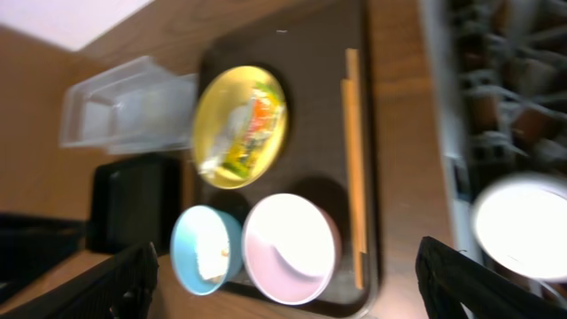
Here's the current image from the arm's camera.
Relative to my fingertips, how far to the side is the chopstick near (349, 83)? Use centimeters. right 8.0 centimeters
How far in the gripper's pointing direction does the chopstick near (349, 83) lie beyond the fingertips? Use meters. 0.280 meters
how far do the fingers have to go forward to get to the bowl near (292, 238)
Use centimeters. 21.3 centimeters
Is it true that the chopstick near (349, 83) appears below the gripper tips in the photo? no
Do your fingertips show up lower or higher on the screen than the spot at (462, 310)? higher
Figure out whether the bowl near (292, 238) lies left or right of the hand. right
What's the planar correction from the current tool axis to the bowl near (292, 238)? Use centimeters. right 1.3 centimeters, then down 16.9 centimeters
